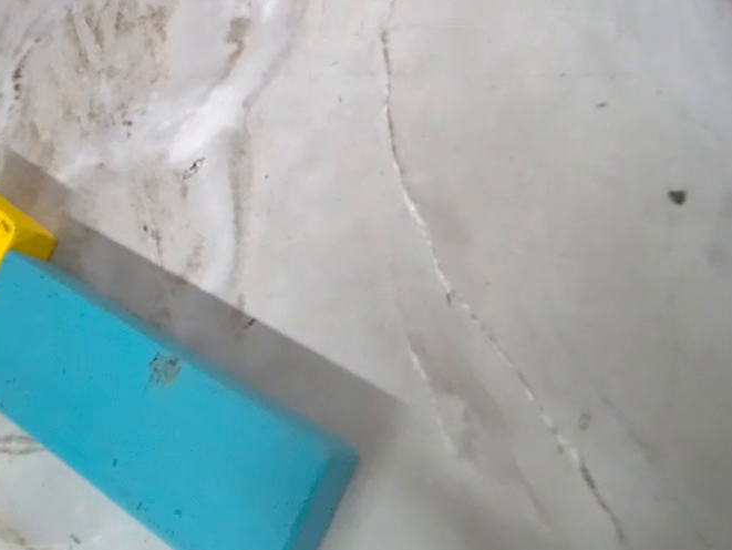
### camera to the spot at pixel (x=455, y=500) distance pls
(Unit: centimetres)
Roughly 13.4 centimetres

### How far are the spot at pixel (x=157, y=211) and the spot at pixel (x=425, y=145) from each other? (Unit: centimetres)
Roughly 6.3 centimetres

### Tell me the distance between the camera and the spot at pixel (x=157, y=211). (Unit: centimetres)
Roughly 16.7 centimetres

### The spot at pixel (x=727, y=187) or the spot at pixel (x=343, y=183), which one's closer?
The spot at pixel (x=727, y=187)

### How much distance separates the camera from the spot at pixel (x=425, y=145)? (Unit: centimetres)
Roughly 15.0 centimetres

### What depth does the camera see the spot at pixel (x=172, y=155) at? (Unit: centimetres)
Roughly 16.9 centimetres

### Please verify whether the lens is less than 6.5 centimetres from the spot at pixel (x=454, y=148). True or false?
False

